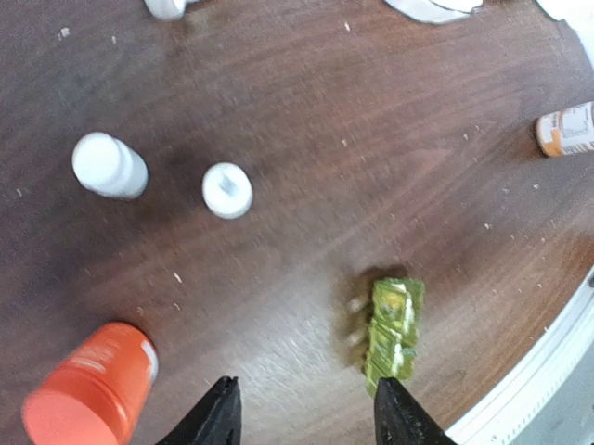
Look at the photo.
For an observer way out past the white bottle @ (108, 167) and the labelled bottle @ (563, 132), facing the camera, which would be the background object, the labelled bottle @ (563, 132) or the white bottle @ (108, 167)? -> The white bottle.
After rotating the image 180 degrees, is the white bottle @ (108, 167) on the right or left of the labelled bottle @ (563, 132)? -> Right.
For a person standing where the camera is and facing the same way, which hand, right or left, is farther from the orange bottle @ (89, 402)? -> Right.
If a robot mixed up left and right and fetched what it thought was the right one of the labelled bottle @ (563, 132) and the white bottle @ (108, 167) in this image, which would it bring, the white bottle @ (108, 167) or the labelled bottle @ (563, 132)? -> The white bottle.
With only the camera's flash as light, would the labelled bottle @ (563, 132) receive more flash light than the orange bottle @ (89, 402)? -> No.
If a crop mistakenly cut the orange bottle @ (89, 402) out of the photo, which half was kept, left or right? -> Right.
